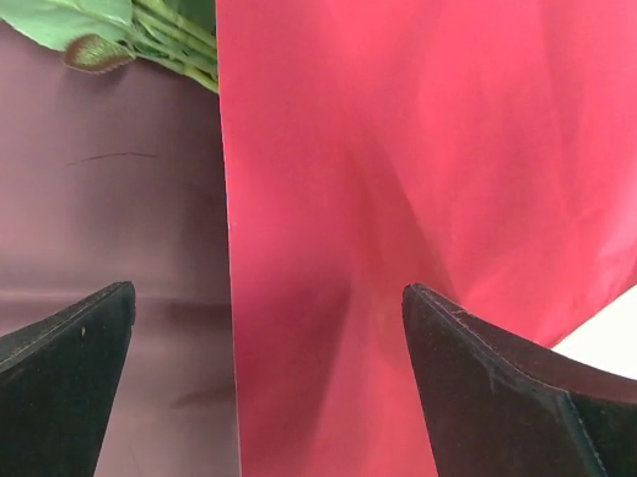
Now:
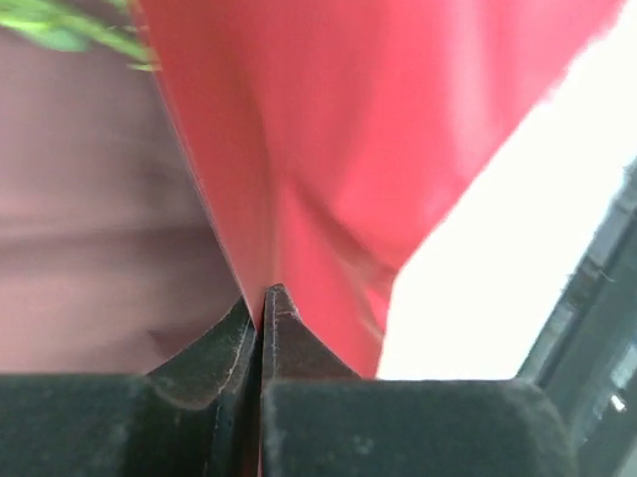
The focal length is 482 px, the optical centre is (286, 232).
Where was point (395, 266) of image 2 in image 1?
hidden
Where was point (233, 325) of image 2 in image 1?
on the gripper
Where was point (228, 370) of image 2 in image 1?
on the gripper
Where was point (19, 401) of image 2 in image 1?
on the gripper
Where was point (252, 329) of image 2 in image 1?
on the gripper
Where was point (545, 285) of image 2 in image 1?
hidden
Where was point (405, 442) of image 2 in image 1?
on the gripper
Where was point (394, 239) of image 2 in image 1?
hidden
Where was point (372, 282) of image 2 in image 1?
hidden
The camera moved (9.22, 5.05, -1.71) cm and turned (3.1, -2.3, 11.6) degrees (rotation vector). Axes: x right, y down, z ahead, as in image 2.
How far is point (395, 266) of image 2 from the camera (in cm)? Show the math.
Same point in image 1: hidden, so can't triangulate
Depth ~ 29.9 cm
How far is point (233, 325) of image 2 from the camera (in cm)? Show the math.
Same point in image 1: it moves with the camera, so can't triangulate
Depth ~ 10.7 cm
